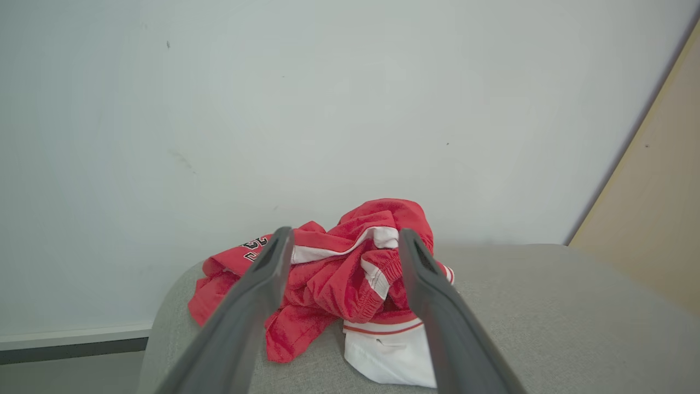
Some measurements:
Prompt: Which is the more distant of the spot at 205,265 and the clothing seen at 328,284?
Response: the spot at 205,265

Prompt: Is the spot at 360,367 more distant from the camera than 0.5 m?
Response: no

